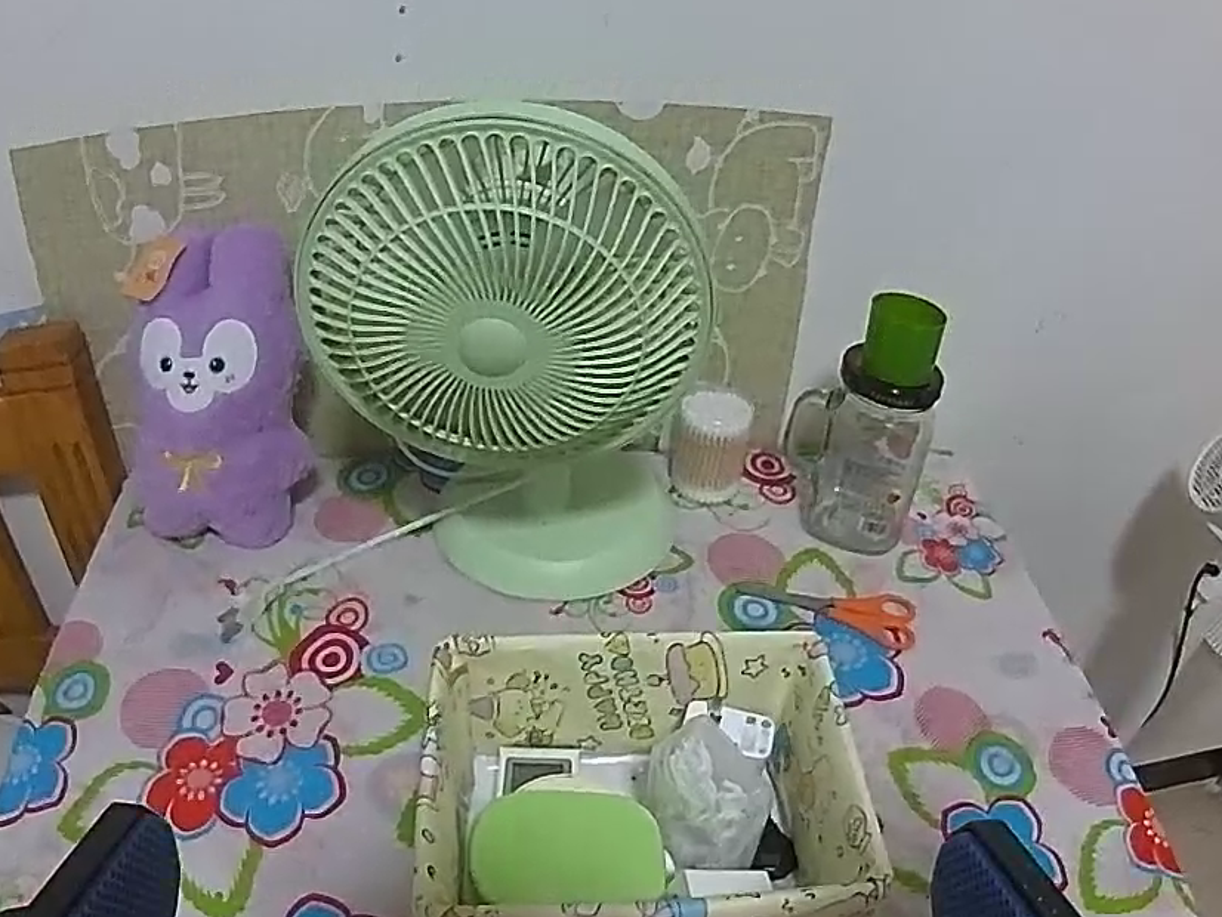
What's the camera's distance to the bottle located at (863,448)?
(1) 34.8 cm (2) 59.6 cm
(2)
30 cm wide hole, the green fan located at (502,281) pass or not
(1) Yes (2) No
(1)
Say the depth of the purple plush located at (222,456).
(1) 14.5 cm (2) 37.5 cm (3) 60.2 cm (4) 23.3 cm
(3)
